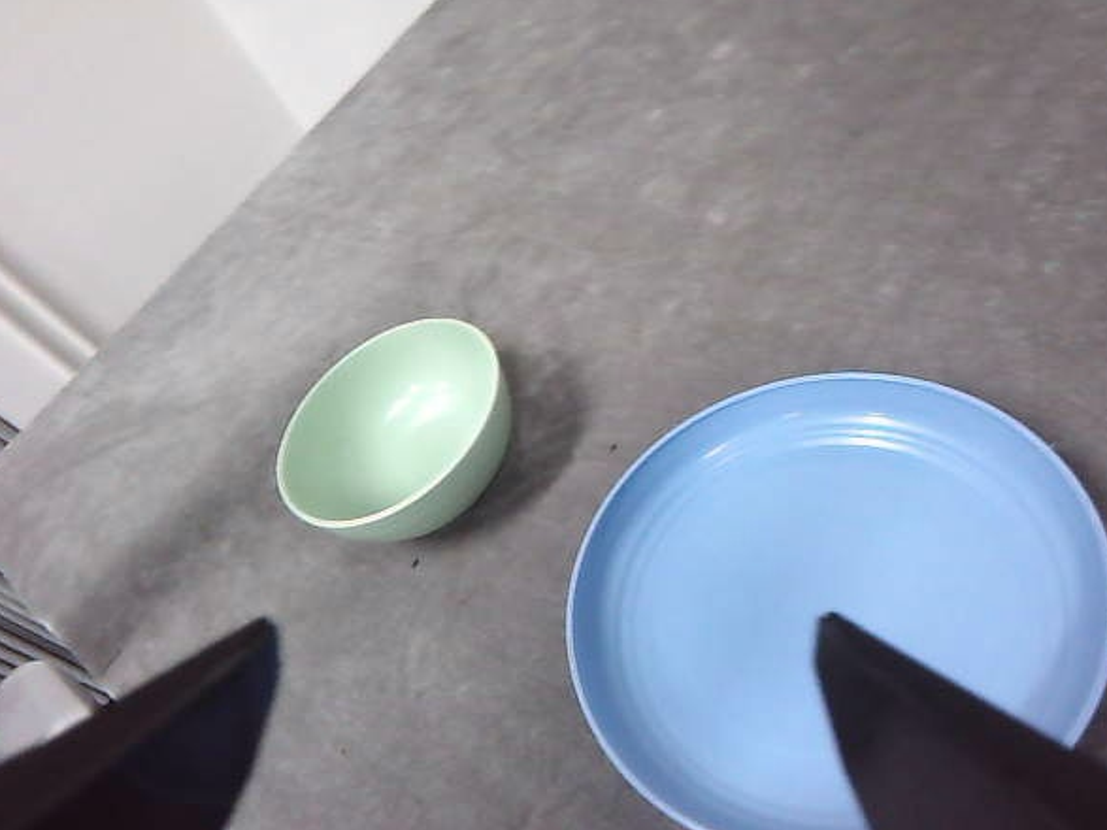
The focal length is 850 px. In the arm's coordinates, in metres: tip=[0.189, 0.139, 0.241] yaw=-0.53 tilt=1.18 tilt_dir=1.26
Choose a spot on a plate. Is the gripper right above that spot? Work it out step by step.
Plate: pixel (891, 502)
Spot straight below the gripper: below the image
Gap right in the image: about 0.051 m
Gap up in the image: about 0.163 m
Image right, in the arm's axes = (cos(yaw), sin(yaw)) = (cos(-0.53), sin(-0.53)) = (0.863, -0.506)
Image up, in the arm's axes = (-sin(yaw), cos(yaw)) = (0.506, 0.863)
Move = gap right * image right + gap up * image up = 0.051 * (0.863, -0.506) + 0.163 * (0.506, 0.863) = (0.126, 0.115) m
Goal = tip + move = (0.189, 0.139) + (0.126, 0.115) = (0.315, 0.254) m
Length of the move = sqrt(0.126^2 + 0.115^2) = 0.171 m
Lined up (within 0.02 m)? 0.171 >= 0.02, so no
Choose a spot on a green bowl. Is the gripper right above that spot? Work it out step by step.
Green bowl: pixel (395, 442)
Spot straight below the gripper: below the image
Gap right in the image: about -0.205 m
Gap up in the image: about 0.289 m
Image right, in the arm's axes = (cos(yaw), sin(yaw)) = (cos(-0.53), sin(-0.53)) = (0.863, -0.506)
Image up, in the arm's axes = (-sin(yaw), cos(yaw)) = (0.506, 0.863)
Move = gap right * image right + gap up * image up = -0.205 * (0.863, -0.506) + 0.289 * (0.506, 0.863) = (-0.031, 0.353) m
Goal = tip + move = (0.189, 0.139) + (-0.031, 0.353) = (0.158, 0.492) m
Length of the move = sqrt((-0.031)^2 + 0.353^2) = 0.354 m
Lined up (within 0.02 m)? 0.354 >= 0.02, so no
